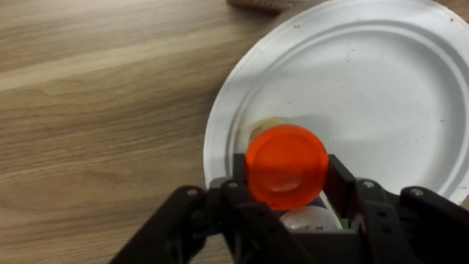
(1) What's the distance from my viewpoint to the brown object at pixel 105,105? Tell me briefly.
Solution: About 20.2 cm from the camera.
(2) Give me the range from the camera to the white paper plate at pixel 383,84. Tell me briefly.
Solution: 19.9 cm, roughly.
